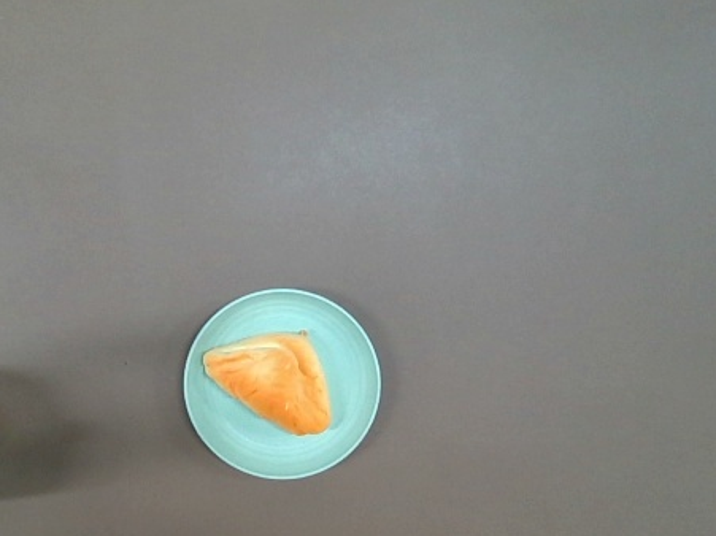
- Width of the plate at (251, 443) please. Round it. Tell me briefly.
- Something like 20 centimetres.
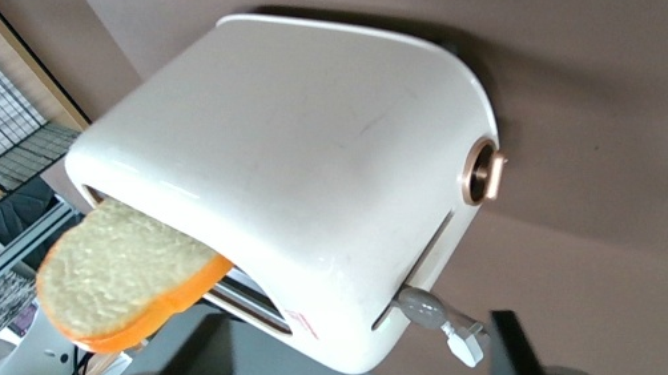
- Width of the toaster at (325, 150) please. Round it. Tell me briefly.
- Something like 21 centimetres.
